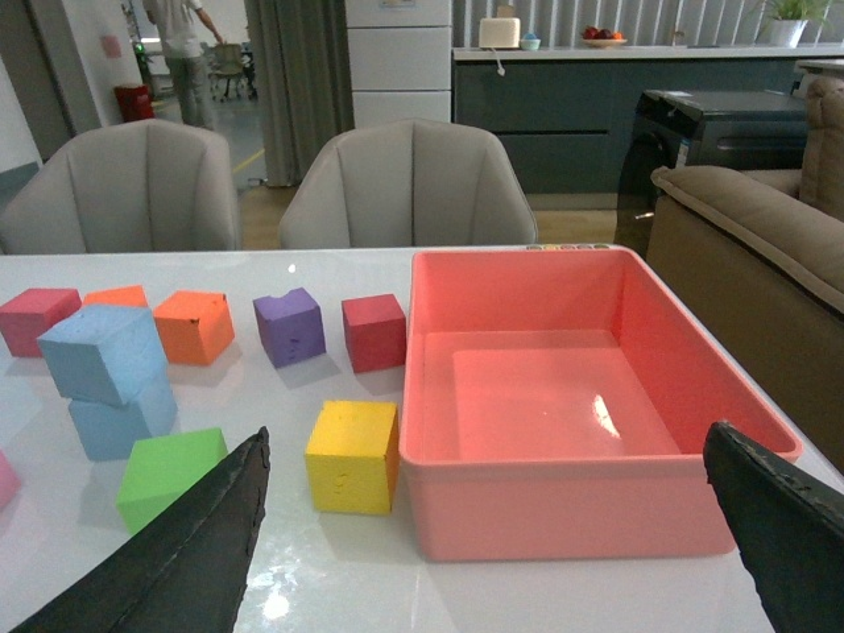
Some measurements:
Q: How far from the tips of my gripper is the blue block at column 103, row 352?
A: About 38.9 centimeters
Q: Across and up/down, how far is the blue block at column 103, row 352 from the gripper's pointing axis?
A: Left by 25.2 centimeters / down by 14.9 centimeters
